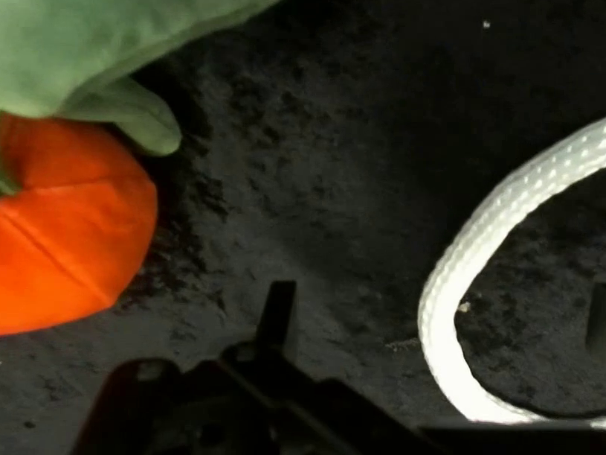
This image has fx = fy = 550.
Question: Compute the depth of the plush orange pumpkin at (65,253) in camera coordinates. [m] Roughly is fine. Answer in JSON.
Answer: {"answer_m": 0.15}

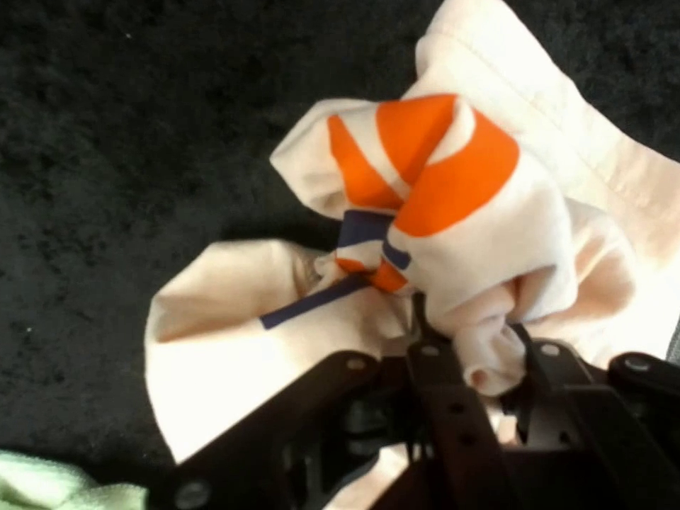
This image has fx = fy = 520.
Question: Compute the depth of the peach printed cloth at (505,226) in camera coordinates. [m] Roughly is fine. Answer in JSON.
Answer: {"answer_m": 0.13}

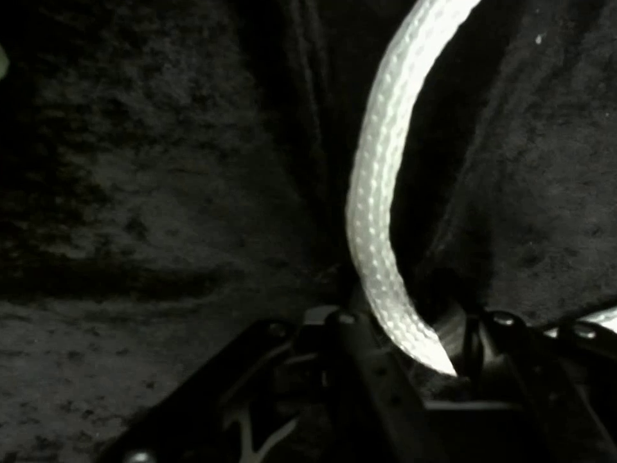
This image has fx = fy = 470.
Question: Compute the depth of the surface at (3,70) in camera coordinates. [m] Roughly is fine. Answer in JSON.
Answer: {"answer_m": 0.14}

